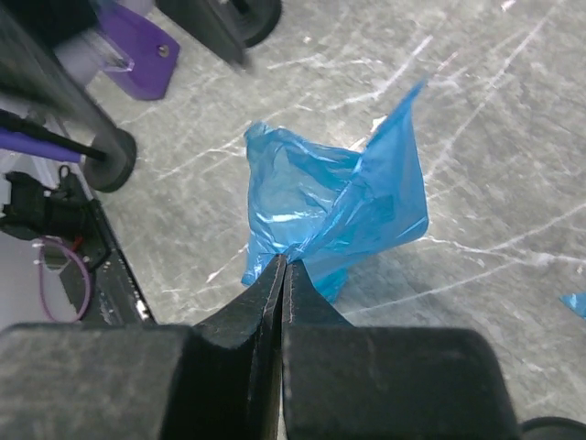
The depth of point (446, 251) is 38.9 cm.
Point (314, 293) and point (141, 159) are 58.4 cm apart.
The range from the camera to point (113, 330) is 3.4 cm.
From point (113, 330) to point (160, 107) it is 64.8 cm.
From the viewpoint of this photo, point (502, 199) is 37.7 cm away.
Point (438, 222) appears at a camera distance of 39.8 cm.
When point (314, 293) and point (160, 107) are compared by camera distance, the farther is point (160, 107).
